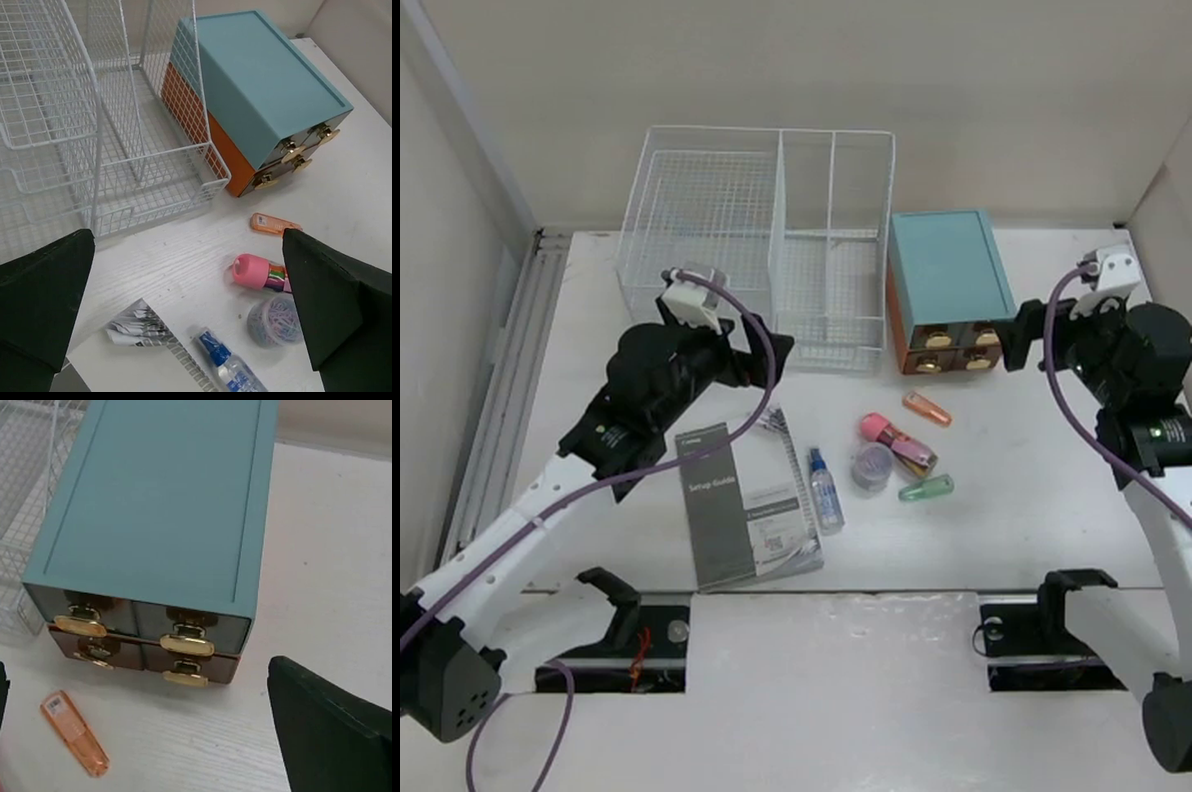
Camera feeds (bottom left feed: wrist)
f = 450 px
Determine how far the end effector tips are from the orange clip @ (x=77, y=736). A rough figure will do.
My estimate: 272 mm.

